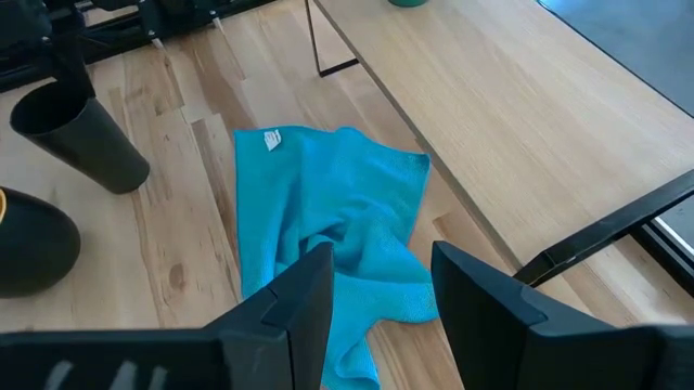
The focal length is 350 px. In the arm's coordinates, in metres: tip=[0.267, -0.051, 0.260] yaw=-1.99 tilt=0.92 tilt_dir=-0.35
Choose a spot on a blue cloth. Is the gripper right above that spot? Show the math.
Blue cloth: pixel (331, 189)
Going straight down, the gripper lands at: (388, 365)
Offset right in the image: about -0.060 m
Offset up in the image: about 0.188 m
Image right, in the arm's axes = (cos(yaw), sin(yaw)) = (cos(-1.99), sin(-1.99)) = (-0.407, -0.913)
Image up, in the arm's axes = (-sin(yaw), cos(yaw)) = (0.913, -0.407)
Move = offset right * image right + offset up * image up = -0.060 * (-0.407, -0.913) + 0.188 * (0.913, -0.407) = (0.196, -0.022) m
Goal = tip + move = (0.267, -0.051) + (0.196, -0.022) = (0.463, -0.073) m
Distance to move = sqrt(0.196^2 + (-0.022)^2) = 0.197 m
Lined up (within 0.02 m)? 0.197 >= 0.02, so no
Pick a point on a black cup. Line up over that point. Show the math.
Black cup: pixel (90, 141)
Going straight down, the gripper lands at: (388, 365)
Offset right in the image: about -0.309 m
Offset up in the image: about 0.205 m
Image right, in the arm's axes = (cos(yaw), sin(yaw)) = (cos(-1.99), sin(-1.99)) = (-0.407, -0.913)
Image up, in the arm's axes = (-sin(yaw), cos(yaw)) = (0.913, -0.407)
Move = offset right * image right + offset up * image up = -0.309 * (-0.407, -0.913) + 0.205 * (0.913, -0.407) = (0.313, 0.199) m
Goal = tip + move = (0.267, -0.051) + (0.313, 0.199) = (0.580, 0.148) m
Distance to move = sqrt(0.313^2 + 0.199^2) = 0.371 m
Lined up before moving (within 0.02 m)? 0.371 >= 0.02, so no
